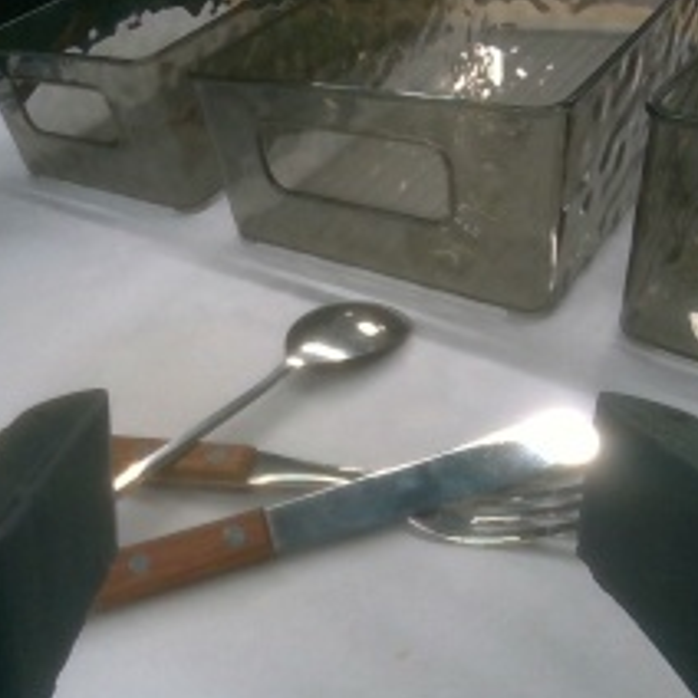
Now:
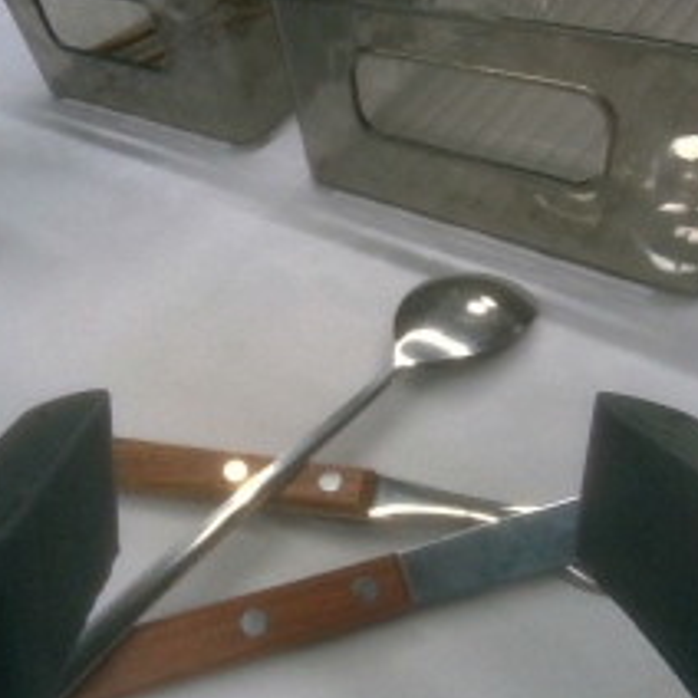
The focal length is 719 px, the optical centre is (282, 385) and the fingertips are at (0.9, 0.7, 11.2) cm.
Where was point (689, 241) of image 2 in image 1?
[525, 266]
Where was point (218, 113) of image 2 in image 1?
[165, 183]
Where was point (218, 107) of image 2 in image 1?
[165, 178]
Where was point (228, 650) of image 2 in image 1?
[116, 586]
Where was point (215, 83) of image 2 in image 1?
[162, 159]
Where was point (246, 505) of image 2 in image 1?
[142, 475]
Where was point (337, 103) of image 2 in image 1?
[252, 167]
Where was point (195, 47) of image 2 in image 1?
[144, 128]
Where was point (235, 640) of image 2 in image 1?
[122, 578]
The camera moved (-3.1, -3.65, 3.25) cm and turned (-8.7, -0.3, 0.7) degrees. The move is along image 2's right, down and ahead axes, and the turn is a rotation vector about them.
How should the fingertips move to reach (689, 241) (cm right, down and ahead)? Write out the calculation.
In image 1: (525, 266)
Lens distortion: small
Corrected for the turn = (525, 266) rotated by (8.7, 0.3, -0.7) degrees = (536, 147)
Parallax in x = 536 − 689 = -153 px
Pixels from centre = 536 − 282 = 254 px
Depth = (focal length × move right − pixels from centre × move ahead) / parallax = (719 × (-3.1) − 254 × 3.25) / (-153) = (-2228.9 − 825.5) / (-153) = -3054.4 / (-153) = 20.0 cm
Right of the camera ≈ 11.5 cm
Down from the camera ≈ -4.0 cm
Offset = (right, down, depth) − fingertips = (11.5, -4.0, 20.0) − (0.9, 0.7, 11.2) = (10.6, -4.7, 8.8) cm
Between the fingers? no
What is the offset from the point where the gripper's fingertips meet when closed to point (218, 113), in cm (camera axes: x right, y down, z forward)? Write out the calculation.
In image 1: (165, 183)
Lens distortion: small
Corrected for the turn = (165, 183) rotated by (8.7, 0.3, -0.7) degrees = (159, 61)
Parallax in x = 159 − 218 = -59 px
Pixels from centre = 159 − 282 = -123 px
Depth = (focal length × move right − pixels from centre × move ahead) / parallax = (719 × (-3.1) − (-123) × 3.25) / (-59) = (-2228.9 − (-399.75)) / (-59) = -1829.15 / (-59) = 31.0 cm
Right of the camera = (x − centre x) × depth / focal length = (218 − 282) × 31.0 / 719 = -2.8 cm
Down from the camera = (y − centre y) × depth / focal length = (113 − 385) × 31.0 / 719 = -11.7 cm
Offset = (right, down, depth) − fingertips = (-2.8, -11.7, 31.0) − (0.9, 0.7, 11.2) = (-3.7, -12.4, 19.8) cm
Between the fingers? no
